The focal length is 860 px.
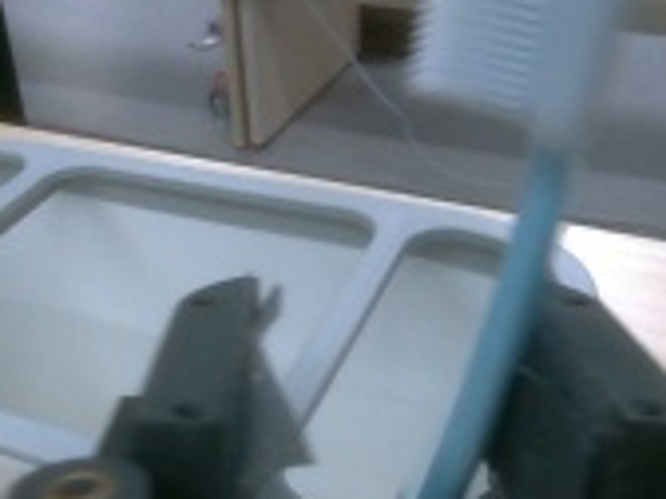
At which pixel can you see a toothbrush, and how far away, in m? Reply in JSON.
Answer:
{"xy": [505, 287], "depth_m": 0.084}

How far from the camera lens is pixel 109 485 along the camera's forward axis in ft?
0.221

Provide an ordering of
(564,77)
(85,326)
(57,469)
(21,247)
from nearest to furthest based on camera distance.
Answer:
(57,469)
(564,77)
(21,247)
(85,326)

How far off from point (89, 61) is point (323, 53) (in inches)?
28.00

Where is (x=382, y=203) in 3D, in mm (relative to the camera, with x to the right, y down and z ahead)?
(9, -8, 163)

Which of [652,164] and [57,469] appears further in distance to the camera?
[652,164]

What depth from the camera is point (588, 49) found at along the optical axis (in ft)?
0.302

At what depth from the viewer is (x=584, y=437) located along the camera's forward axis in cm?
7.1

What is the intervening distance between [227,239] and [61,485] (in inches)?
4.39

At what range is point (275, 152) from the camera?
1.799 metres

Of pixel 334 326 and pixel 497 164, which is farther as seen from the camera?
pixel 497 164

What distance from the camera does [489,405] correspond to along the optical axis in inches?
3.33

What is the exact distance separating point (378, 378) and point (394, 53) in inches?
77.91

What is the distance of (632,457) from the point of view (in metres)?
0.069

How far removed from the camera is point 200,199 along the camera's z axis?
0.580 ft

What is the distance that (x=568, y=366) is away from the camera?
0.258 feet

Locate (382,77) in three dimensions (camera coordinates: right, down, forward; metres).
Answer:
(0.115, -0.405, 2.059)

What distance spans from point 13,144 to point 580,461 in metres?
0.151
